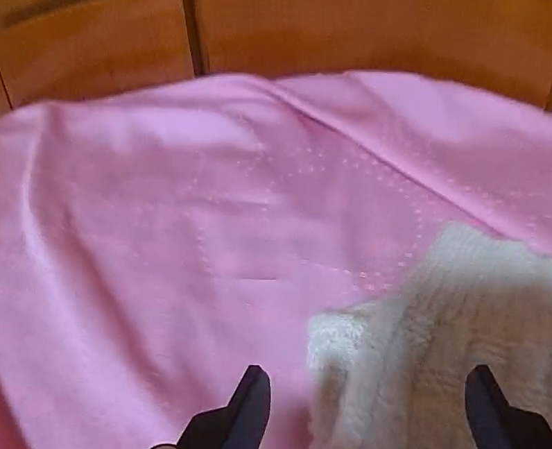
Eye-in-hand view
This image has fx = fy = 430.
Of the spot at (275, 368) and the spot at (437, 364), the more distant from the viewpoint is the spot at (275, 368).
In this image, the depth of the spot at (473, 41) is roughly thirty-six centimetres.
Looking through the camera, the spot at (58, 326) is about twenty-three centimetres away.
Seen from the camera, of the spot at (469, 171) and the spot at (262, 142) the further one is the spot at (262, 142).
